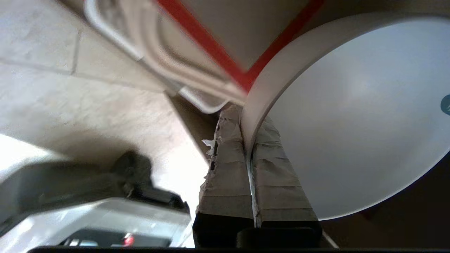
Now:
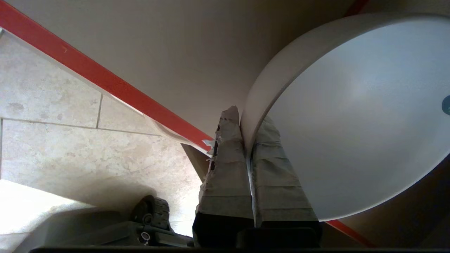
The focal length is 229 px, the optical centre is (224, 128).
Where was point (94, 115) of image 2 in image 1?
[70, 59]
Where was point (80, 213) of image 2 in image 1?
[56, 165]
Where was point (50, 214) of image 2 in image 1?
[22, 164]
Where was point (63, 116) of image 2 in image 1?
[32, 56]
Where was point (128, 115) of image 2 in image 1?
[108, 62]
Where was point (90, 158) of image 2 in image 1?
[66, 107]
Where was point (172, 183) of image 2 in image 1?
[155, 140]
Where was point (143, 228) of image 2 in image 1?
[125, 181]
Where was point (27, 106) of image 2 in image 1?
out of view
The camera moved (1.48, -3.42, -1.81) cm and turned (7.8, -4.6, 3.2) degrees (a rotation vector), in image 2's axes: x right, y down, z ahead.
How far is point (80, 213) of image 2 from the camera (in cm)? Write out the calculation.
In image 1: (56, 165)
Lens distortion: small
Corrected for the turn = (56, 165) rotated by (-7.8, 4.6, -3.2) degrees = (81, 204)
Parallax in y = 204 - 213 = -9 px, too small to triangulate
Depth: about 67.2 cm
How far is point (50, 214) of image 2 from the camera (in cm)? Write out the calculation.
In image 1: (22, 164)
Lens distortion: small
Corrected for the turn = (22, 164) rotated by (-7.8, 4.6, -3.2) degrees = (50, 204)
Parallax in y = 204 - 214 = -10 px
Pixels from centre = 204 - 128 = 76 px
Depth = (focal length * move down - pixels from centre * move ahead) / parallax = (229 * (-3.42) - 76 * (-1.81)) / (-10) = (-783.18 - (-137.56)) / (-10) = -645.62 / (-10) = 64.6 cm
